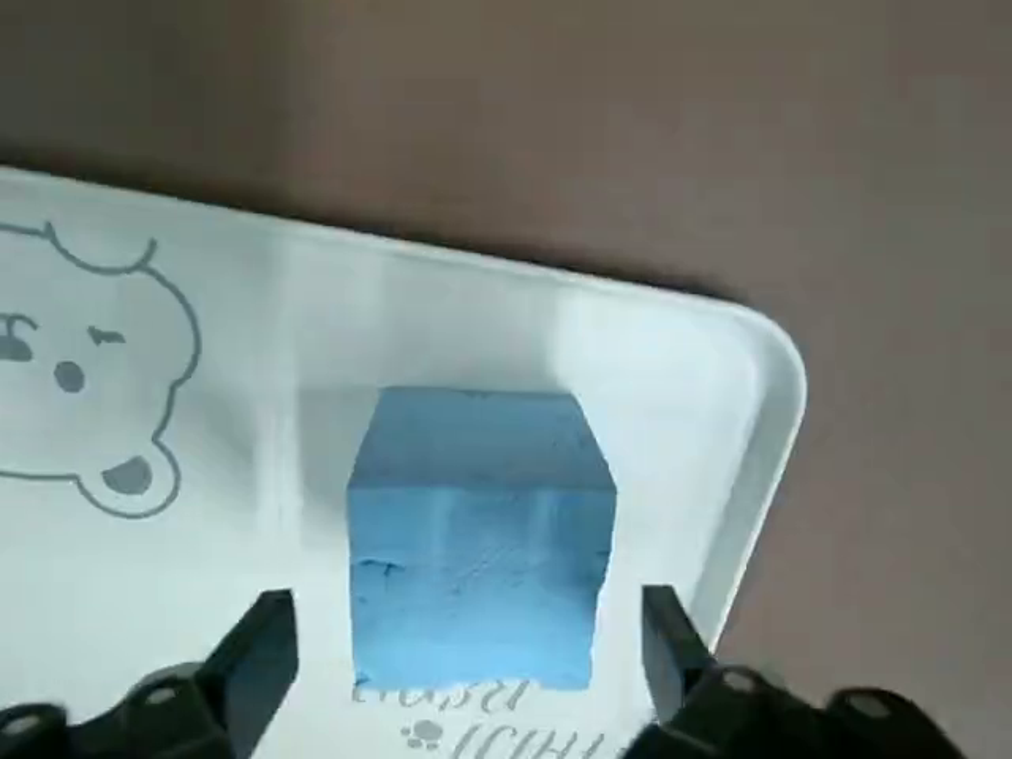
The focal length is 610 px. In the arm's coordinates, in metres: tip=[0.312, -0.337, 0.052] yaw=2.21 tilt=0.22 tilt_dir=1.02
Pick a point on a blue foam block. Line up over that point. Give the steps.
Blue foam block: at (479, 530)
Going straight down, the gripper lands at: (473, 580)
Error right in the picture ≈ 0.002 m
Error up in the picture ≈ 0.014 m
Picture right, in the arm's axes = (cos(yaw), sin(yaw)) = (cos(2.21), sin(2.21)) = (-0.597, 0.803)
Picture up, in the arm's axes = (-sin(yaw), cos(yaw)) = (-0.803, -0.597)
Move = error right × picture right + error up × picture up = 0.002 × (-0.597, 0.803) + 0.014 × (-0.803, -0.597) = (-0.012, -0.007) m
New position = tip + move = (0.312, -0.337) + (-0.012, -0.007) = (0.300, -0.344) m
Distance to move = √((-0.012)² + (-0.007)²) = 0.014 m
Lined up to begin with (within 0.02 m)? 0.014 < 0.02, so yes
